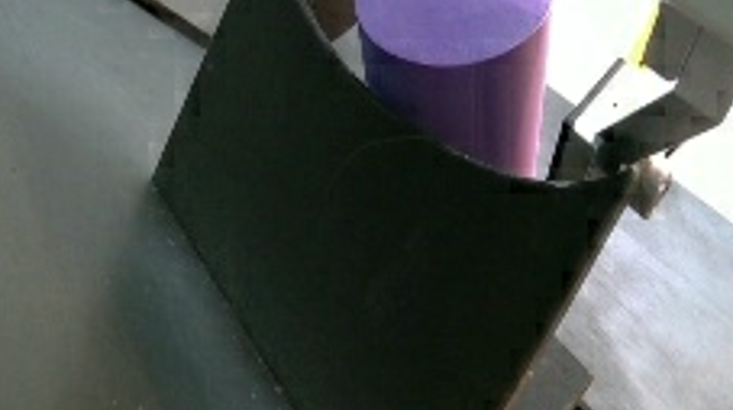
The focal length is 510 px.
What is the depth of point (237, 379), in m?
0.114
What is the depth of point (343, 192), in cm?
12.2
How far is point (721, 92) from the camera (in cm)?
8.4
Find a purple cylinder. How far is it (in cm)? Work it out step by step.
Position in the image: (453, 17)
Edge pixels: (362, 35), (545, 52)
Span in pixels = sqrt((545 - 362)^2 + (52 - 35)^2) = 184 px
True span ≈ 4.3 cm
Depth = focal length * true span / span in pixels = 510 * 4.3 / 184 = 11.9 cm
